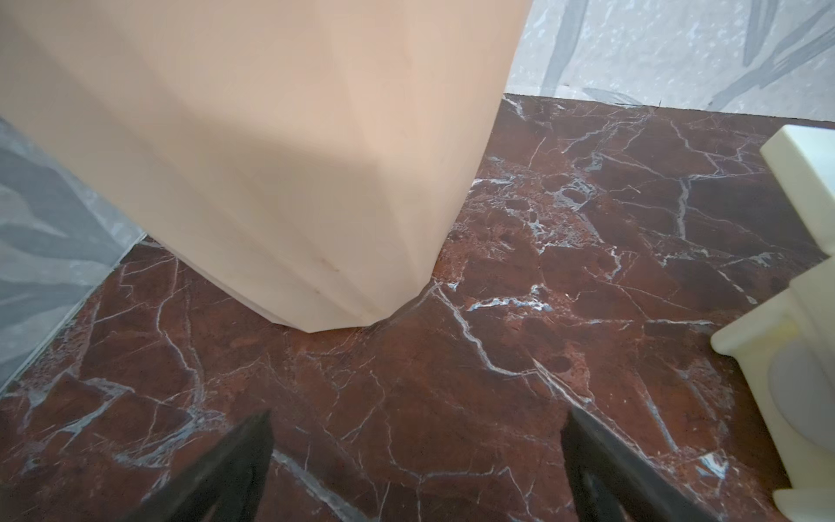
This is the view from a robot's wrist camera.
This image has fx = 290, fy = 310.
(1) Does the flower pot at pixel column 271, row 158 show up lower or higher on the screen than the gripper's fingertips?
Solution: Higher
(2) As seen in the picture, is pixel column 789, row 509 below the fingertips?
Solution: Yes
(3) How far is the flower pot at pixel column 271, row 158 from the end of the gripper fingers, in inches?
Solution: Roughly 3.3 inches
